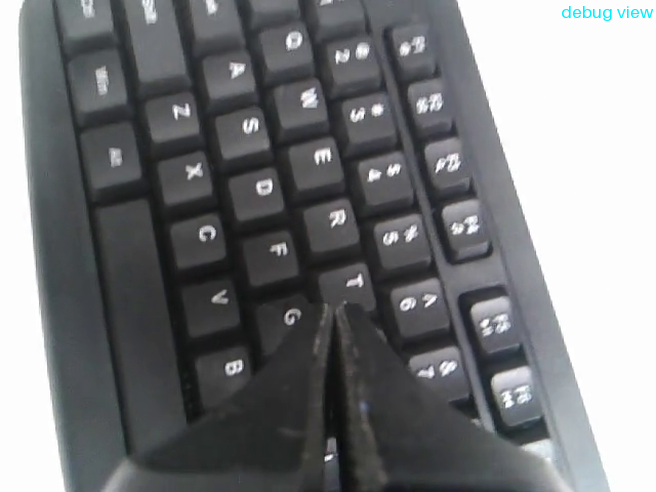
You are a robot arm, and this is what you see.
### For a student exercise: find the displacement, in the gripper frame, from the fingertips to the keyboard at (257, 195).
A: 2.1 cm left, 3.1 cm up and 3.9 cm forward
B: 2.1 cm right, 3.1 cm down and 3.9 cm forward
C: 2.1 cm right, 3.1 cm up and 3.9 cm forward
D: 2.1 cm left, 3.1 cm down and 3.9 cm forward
A

